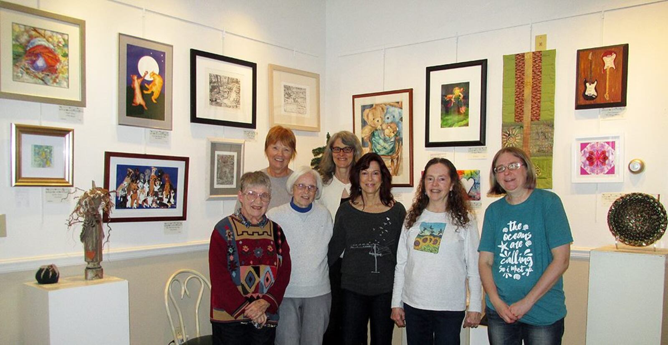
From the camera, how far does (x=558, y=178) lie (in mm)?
3492

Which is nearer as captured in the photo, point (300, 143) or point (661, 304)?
point (661, 304)

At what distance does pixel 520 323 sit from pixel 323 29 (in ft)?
10.9

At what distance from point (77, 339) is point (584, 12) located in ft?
12.1

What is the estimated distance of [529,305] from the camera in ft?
7.72

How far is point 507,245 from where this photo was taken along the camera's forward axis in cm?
248

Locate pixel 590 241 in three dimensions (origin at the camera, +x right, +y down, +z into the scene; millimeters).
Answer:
(1723, 465, 3369)

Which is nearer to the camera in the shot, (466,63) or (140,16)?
(140,16)

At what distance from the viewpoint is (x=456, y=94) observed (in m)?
3.94

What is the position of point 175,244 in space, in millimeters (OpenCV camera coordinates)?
(-1118, 504, 3523)

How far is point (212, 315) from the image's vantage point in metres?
2.58

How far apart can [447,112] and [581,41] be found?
41.5 inches

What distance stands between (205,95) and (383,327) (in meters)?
2.09

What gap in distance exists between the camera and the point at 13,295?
2.75 meters

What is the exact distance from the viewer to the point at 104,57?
3.11 m

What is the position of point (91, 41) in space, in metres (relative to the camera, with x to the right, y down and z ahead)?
(-1.47, -0.79, 3.04)

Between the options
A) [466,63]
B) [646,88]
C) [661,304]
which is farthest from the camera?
[466,63]

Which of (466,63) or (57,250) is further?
(466,63)

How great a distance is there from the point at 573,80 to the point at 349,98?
193cm

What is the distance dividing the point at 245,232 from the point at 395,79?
2272 millimetres

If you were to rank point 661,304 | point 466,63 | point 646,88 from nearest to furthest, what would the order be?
point 661,304 → point 646,88 → point 466,63

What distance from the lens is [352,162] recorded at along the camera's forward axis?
10.9 feet

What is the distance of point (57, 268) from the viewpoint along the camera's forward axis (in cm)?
288
